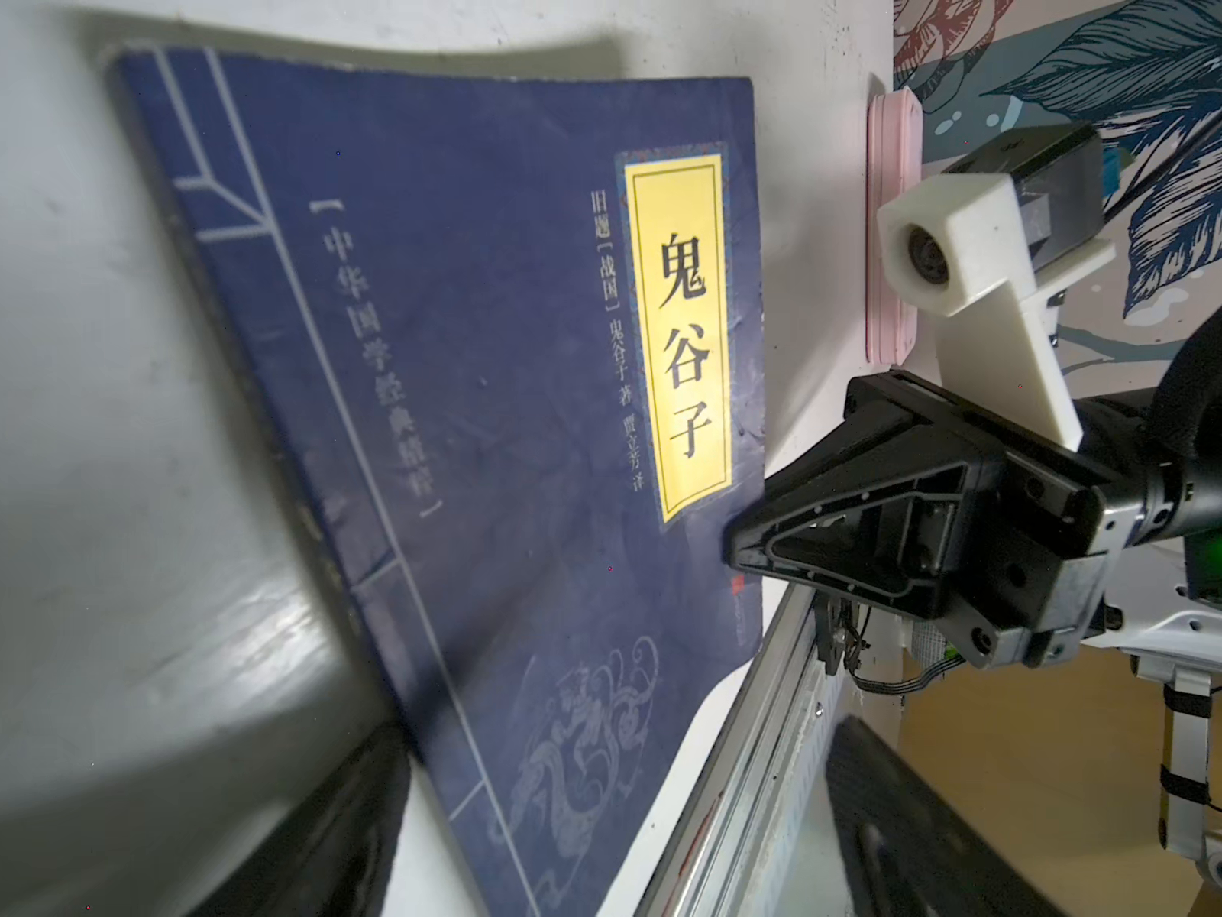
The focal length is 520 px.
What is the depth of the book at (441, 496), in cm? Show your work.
Real size ≈ 12.3 cm
Endpoints: (433, 77), (448, 818)
Size in pixels = sqrt((448 - 433)^2 + (818 - 77)^2) = 741 px
Depth = focal length * real size / size in pixels = 520 * 12.3 / 741 = 8.6 cm
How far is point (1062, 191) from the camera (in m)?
0.136
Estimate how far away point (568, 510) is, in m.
0.118
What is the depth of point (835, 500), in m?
0.172
